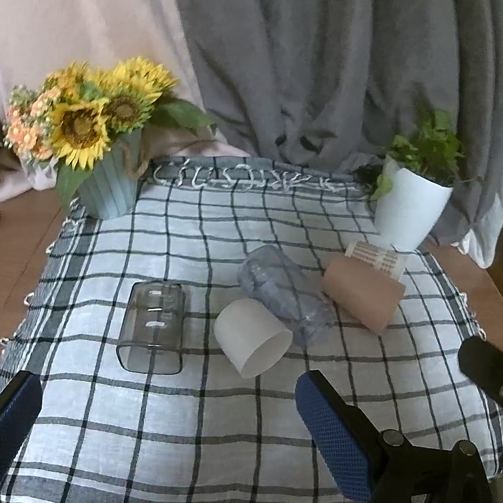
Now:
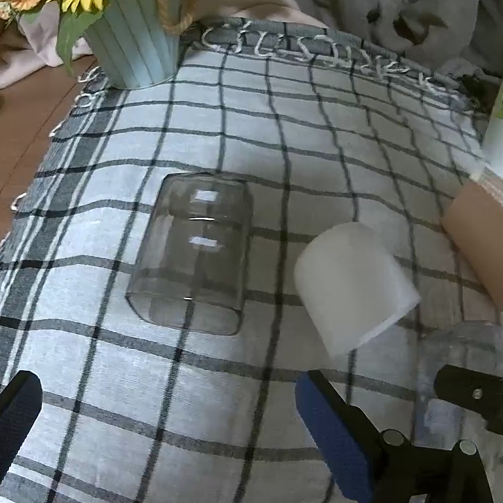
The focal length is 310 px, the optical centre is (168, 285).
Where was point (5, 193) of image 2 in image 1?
[15, 293]
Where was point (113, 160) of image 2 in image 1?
[96, 273]
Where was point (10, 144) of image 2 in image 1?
[14, 255]
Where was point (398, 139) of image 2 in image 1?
[294, 238]
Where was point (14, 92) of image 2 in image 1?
[8, 208]
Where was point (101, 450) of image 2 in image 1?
[102, 449]
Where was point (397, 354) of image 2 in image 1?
[290, 375]
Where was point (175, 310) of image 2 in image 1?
[143, 363]
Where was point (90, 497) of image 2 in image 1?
[96, 483]
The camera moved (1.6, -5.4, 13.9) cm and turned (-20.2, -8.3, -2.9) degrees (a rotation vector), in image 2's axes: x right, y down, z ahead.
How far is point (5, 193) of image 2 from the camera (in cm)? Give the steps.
Same point in image 1: (15, 293)
Lens distortion: too large to triangulate
Depth ≈ 29.9 cm
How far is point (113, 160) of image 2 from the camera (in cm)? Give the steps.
Same point in image 1: (96, 273)
Lens distortion: too large to triangulate
Depth ≈ 28.1 cm
